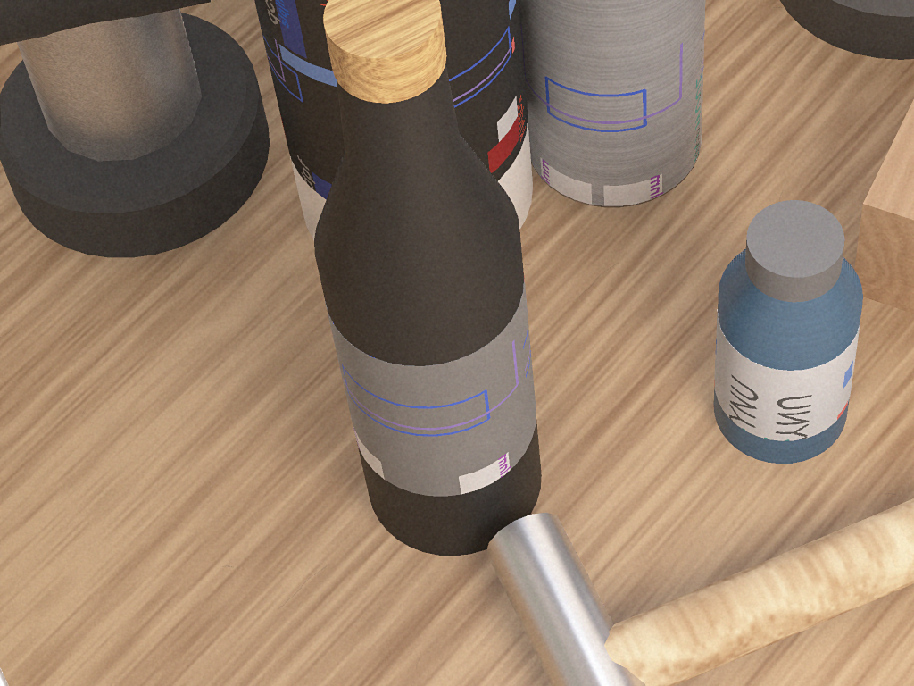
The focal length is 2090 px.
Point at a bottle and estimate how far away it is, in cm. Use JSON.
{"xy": [424, 290], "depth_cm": 58.4}
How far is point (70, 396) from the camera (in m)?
0.752
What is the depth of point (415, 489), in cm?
66.9
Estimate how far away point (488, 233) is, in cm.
58.7
